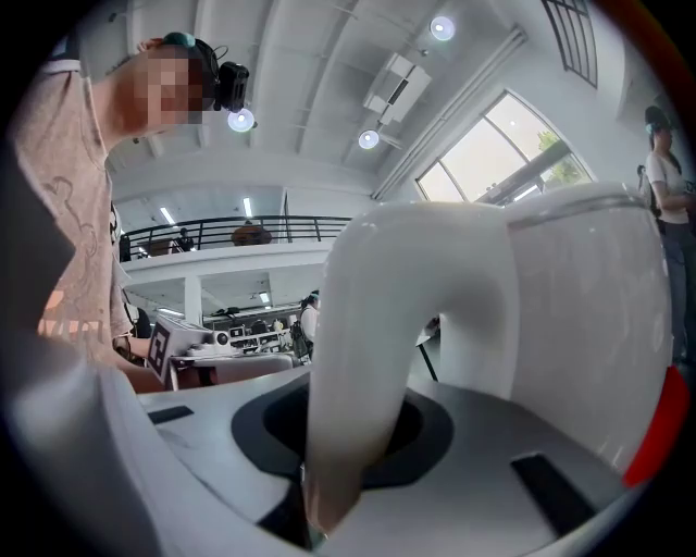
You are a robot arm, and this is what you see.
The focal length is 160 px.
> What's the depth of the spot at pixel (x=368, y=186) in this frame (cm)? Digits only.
424.2
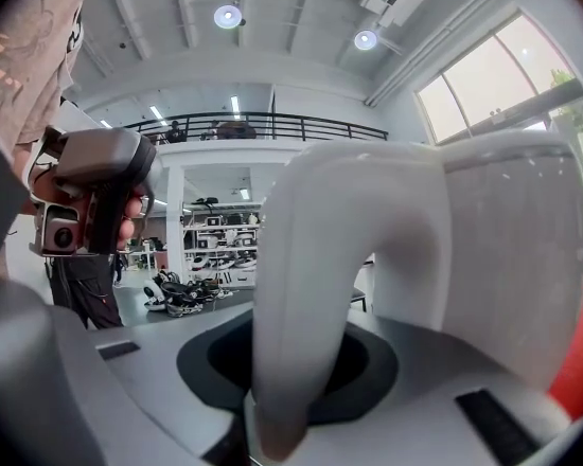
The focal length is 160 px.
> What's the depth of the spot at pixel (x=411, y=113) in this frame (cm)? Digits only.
238.4
